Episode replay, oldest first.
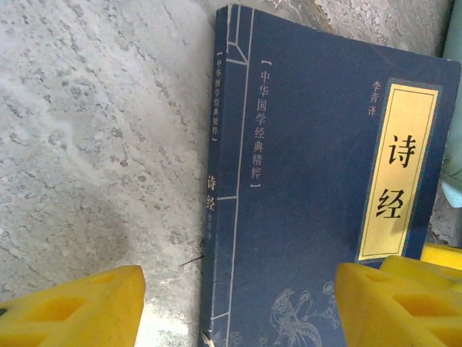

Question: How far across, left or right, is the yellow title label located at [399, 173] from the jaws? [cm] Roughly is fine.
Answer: 8cm right

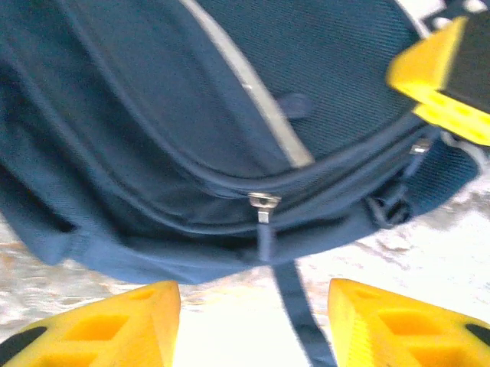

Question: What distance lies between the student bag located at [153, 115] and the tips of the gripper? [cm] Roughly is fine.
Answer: 9cm

